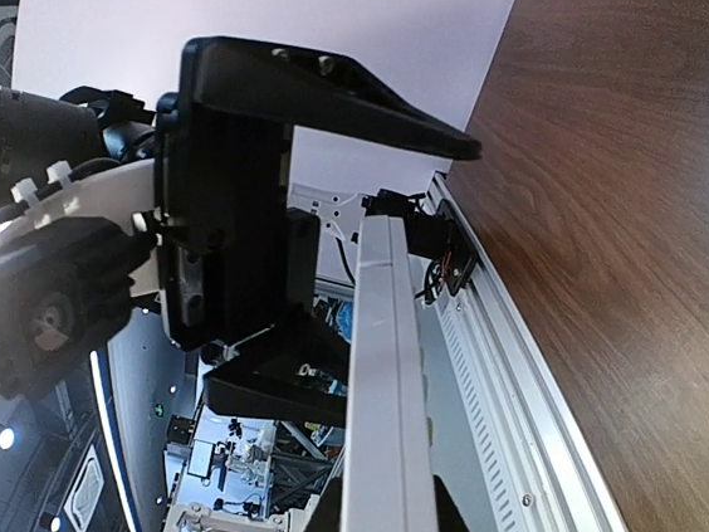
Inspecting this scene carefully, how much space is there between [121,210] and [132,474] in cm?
561.6

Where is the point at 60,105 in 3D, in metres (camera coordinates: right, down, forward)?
(-0.134, -0.072, 0.153)

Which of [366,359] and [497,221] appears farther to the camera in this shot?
[497,221]

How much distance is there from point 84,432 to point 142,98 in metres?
4.668

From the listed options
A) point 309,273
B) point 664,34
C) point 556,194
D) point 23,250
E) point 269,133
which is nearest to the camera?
point 23,250

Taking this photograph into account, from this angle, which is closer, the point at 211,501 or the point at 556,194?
the point at 556,194

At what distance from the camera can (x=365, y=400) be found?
7.7 cm

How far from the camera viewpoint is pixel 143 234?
0.136 meters

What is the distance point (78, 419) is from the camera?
12.572ft

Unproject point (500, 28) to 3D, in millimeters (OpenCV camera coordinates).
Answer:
(240, -399, 608)

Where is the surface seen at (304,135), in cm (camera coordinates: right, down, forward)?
(-9.1, -23.5, 74.4)

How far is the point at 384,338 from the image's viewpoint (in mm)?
92

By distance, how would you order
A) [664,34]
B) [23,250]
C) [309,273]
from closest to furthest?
[23,250]
[309,273]
[664,34]

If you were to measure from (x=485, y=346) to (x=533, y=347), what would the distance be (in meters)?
0.086

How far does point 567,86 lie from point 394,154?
0.409 metres

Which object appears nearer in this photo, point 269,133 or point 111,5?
point 269,133

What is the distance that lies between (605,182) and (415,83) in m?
0.455

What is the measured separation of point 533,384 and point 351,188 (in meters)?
0.547

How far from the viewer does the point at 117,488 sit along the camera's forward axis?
4197 millimetres

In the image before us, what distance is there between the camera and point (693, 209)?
20.7 centimetres

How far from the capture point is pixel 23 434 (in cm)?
301.7

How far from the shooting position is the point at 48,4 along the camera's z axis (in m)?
0.583

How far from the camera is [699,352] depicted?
0.599ft
